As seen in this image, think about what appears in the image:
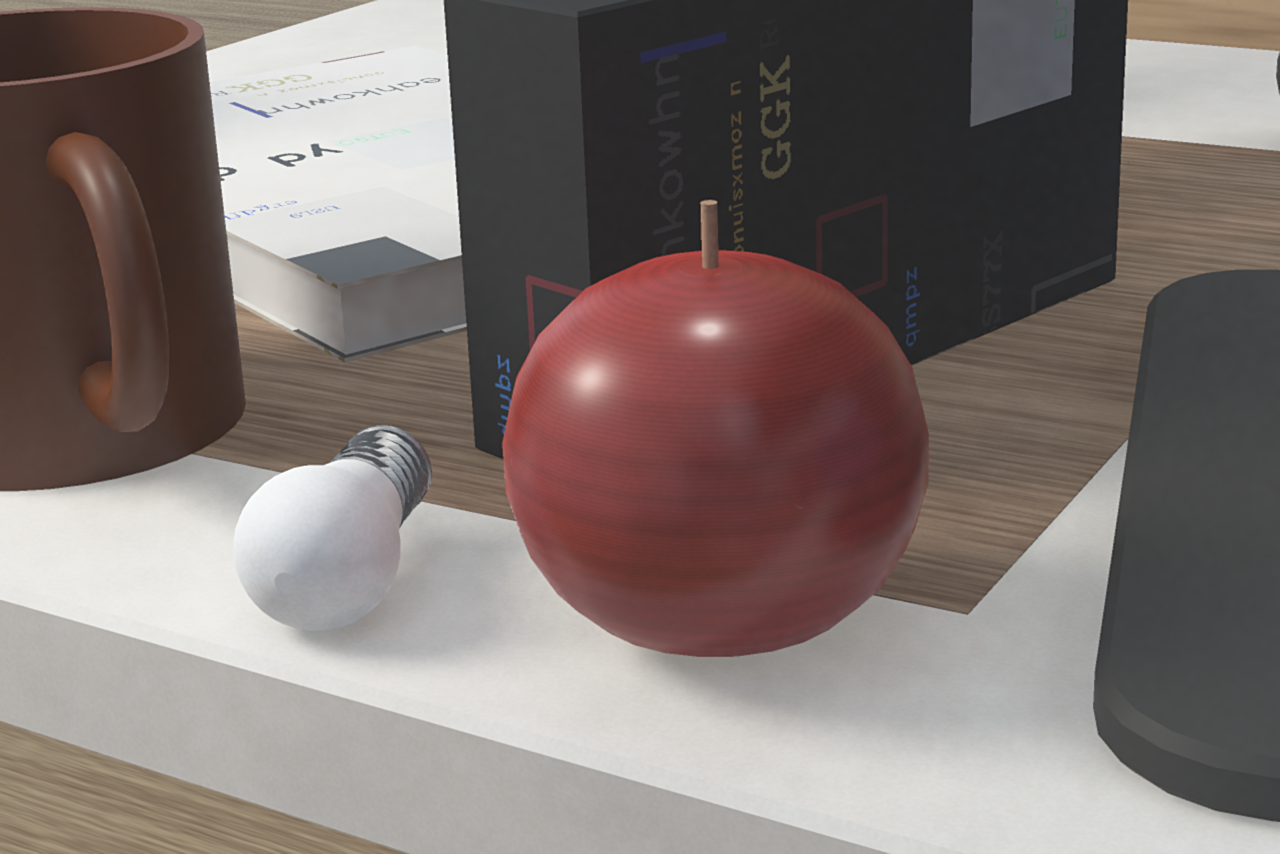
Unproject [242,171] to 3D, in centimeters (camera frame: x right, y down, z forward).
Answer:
(-10.3, -6.6, 56.9)

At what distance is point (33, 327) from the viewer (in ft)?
1.35

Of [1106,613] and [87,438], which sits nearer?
[1106,613]

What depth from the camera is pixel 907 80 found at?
1.453 ft

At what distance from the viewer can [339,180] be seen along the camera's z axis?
0.56 meters

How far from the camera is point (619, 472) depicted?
318 millimetres

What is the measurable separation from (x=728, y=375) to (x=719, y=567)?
0.03m

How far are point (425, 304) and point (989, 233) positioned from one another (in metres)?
0.13

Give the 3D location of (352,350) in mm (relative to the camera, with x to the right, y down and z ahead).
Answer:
(-64, -17, 486)

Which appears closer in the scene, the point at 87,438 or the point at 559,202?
the point at 559,202

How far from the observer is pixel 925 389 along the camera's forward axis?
45.6 cm

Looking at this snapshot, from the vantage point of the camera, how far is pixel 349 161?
1.884 feet

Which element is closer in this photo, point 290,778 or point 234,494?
point 290,778

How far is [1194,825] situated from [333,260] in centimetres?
25.9

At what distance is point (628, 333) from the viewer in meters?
0.32

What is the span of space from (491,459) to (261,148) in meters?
0.20

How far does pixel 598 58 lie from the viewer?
15.01 inches
